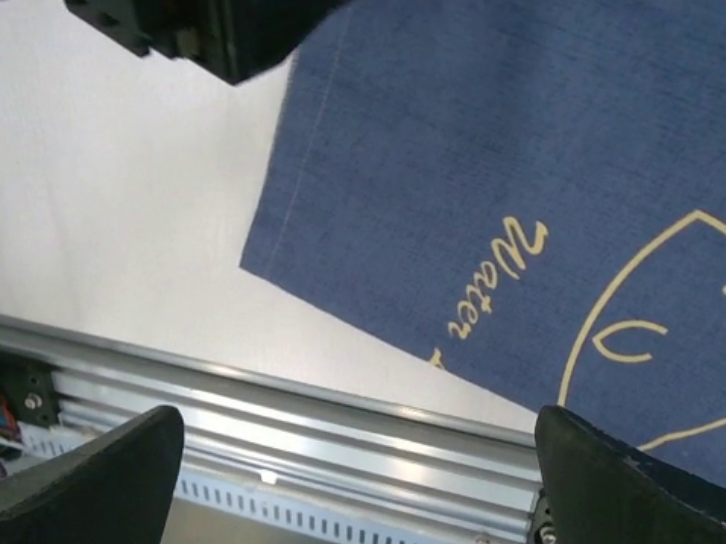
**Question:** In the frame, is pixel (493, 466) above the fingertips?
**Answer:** No.

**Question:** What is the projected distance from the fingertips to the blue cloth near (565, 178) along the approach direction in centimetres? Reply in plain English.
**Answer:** 17.2 cm more.

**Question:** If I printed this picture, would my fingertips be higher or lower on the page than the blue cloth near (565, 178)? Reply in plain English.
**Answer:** In the picture, the fingertips appear lower than the blue cloth near (565, 178).

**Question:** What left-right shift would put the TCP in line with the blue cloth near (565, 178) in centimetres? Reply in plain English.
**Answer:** Best guess: 10.3 cm to the right.

